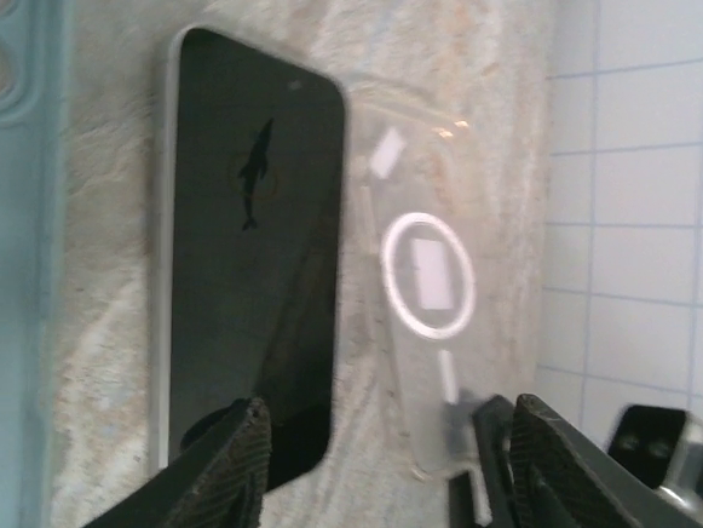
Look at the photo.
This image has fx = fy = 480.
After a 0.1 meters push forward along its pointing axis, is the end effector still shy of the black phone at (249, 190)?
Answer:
no
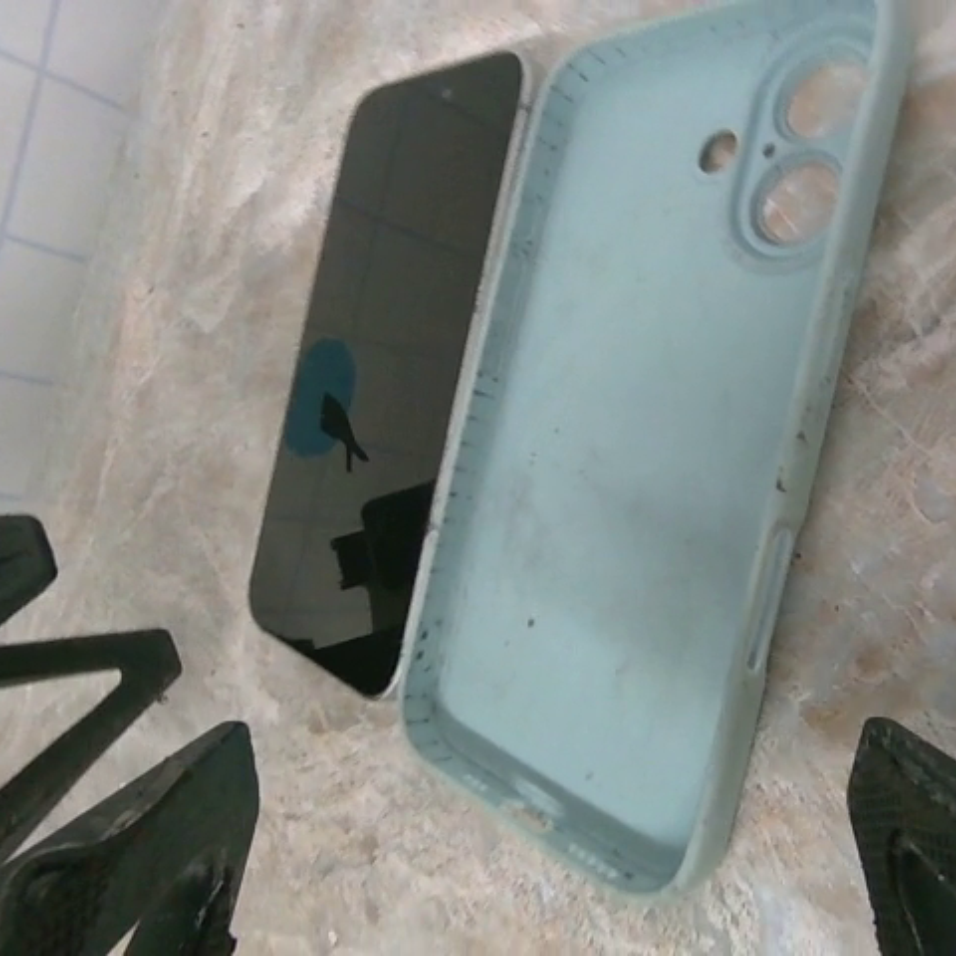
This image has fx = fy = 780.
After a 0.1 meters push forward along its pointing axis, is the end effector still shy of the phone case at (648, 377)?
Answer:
no
